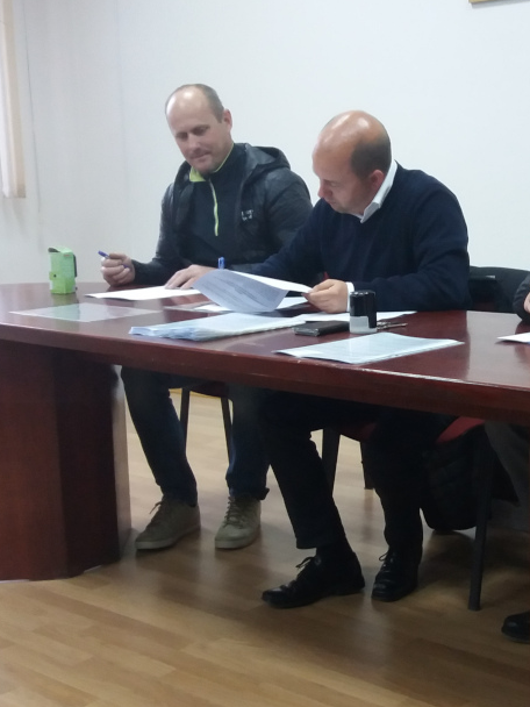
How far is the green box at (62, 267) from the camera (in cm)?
341.8
